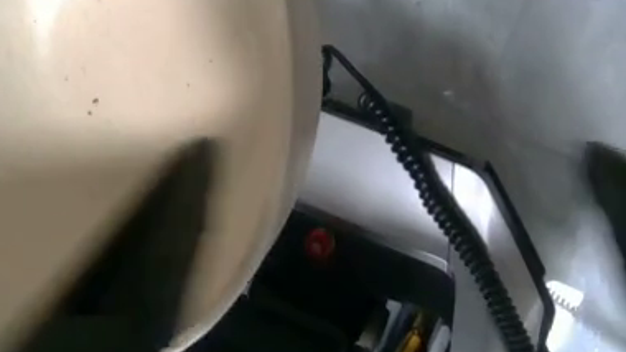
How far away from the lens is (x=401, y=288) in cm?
51.5

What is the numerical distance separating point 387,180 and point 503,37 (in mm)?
290

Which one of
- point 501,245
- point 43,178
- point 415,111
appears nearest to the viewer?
point 43,178

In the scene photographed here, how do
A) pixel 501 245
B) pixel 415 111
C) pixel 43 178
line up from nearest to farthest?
pixel 43 178
pixel 501 245
pixel 415 111

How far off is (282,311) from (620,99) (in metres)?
0.47

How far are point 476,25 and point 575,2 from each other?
0.12 metres

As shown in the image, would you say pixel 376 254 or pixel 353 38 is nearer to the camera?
pixel 376 254

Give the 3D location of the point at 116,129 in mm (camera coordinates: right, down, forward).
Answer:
(-59, -14, 170)

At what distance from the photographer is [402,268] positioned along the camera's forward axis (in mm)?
510

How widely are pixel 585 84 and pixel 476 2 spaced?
0.17 m

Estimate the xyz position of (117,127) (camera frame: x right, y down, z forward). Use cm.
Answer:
(-5.9, -1.5, 17.0)

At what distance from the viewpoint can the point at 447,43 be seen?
67.3 centimetres

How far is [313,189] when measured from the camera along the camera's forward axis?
1.720 feet

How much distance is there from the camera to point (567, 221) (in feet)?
2.24

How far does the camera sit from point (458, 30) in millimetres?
664

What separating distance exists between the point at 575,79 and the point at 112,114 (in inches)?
23.90

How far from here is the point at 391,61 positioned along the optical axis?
0.70m

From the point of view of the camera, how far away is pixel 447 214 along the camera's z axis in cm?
47.4

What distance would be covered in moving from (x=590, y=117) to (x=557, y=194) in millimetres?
108

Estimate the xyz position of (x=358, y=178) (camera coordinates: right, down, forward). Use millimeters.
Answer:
(43, 2, 501)

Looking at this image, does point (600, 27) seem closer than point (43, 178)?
No

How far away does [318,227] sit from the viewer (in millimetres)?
519

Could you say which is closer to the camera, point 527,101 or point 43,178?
point 43,178
